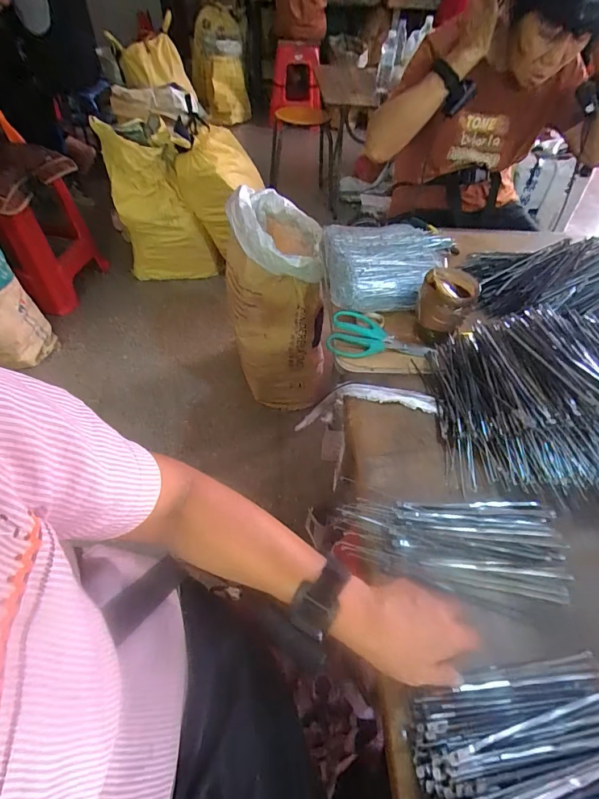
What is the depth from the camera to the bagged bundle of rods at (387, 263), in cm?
74.1
